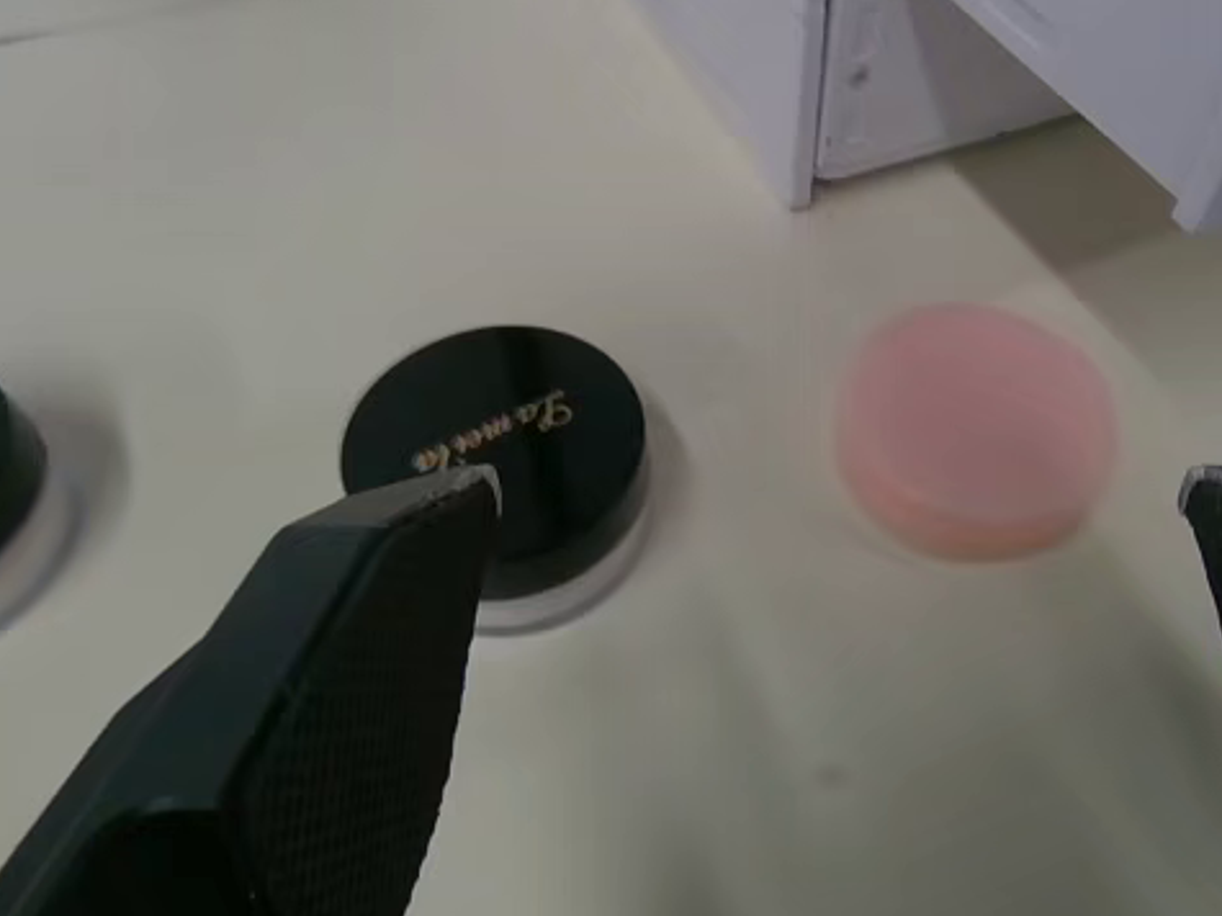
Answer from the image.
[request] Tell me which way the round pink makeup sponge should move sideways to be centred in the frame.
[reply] left
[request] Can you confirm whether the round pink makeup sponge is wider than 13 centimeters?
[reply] nope
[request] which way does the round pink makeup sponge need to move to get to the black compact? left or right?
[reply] left
